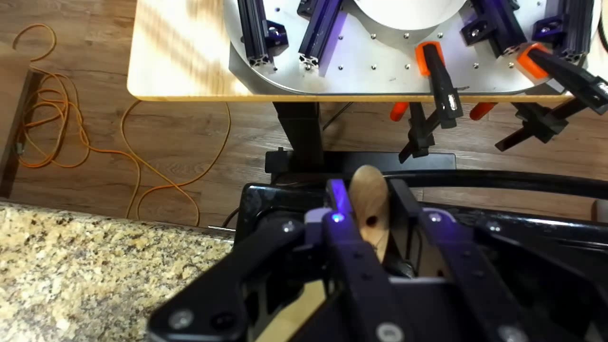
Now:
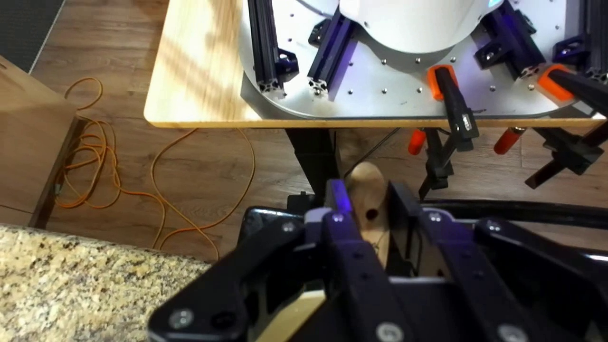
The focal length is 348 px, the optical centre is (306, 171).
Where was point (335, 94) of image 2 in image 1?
[325, 69]
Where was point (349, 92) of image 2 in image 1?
[340, 67]
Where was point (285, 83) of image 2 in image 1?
[275, 58]
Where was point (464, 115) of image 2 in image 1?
[450, 95]
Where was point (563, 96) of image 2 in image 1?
[539, 74]
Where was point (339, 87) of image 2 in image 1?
[330, 62]
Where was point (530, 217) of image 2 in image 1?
[501, 184]
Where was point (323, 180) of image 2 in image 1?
[304, 141]
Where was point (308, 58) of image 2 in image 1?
[297, 31]
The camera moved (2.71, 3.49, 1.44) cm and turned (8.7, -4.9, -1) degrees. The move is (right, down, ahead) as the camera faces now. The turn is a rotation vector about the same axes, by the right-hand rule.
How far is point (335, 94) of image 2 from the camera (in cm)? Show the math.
Same point in image 1: (325, 69)
Lens distortion: small
Without the rotation = (325, 69) rotated by (-8.7, 4.9, 1) degrees = (355, 124)
Parallax in y = 124 - 94 = 30 px
Pixels from centre = 124 - 171 = -47 px
Depth = (focal length · move down - pixels from centre · move ahead) / parallax = (348 · 3.49 - (-47) · 1.44) / 30 = (1214.52 - (-67.68)) / 30 = 1282.2 / 30 = 42.7 cm
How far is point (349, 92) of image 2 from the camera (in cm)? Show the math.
Same point in image 1: (340, 67)
Lens distortion: small
Without the rotation = (340, 67) rotated by (-8.7, 4.9, 1) degrees = (370, 122)
Parallax in y = 122 - 92 = 30 px
Pixels from centre = 122 - 171 = -49 px
Depth = (focal length · move down - pixels from centre · move ahead) / parallax = (348 · 3.49 - (-49) · 1.44) / 30 = (1214.52 - (-70.56)) / 30 = 1285.08 / 30 = 42.8 cm
